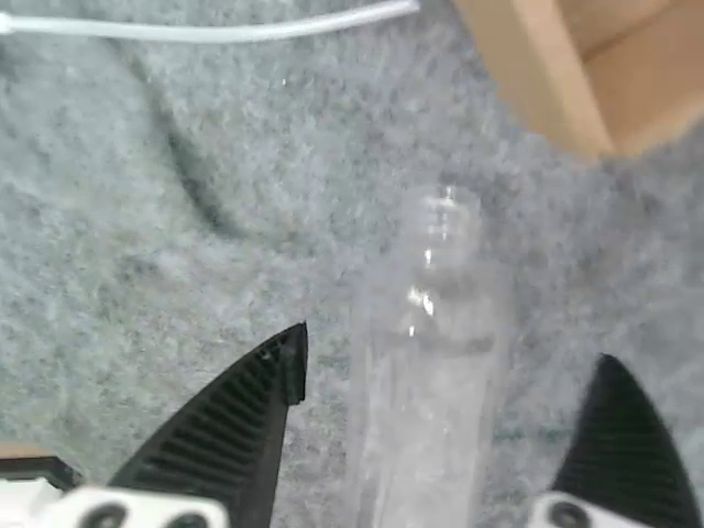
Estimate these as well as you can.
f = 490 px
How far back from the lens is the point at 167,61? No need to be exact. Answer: 14 cm
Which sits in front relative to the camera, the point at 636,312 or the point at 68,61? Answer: The point at 68,61
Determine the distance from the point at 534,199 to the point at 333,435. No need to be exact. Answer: 11 cm
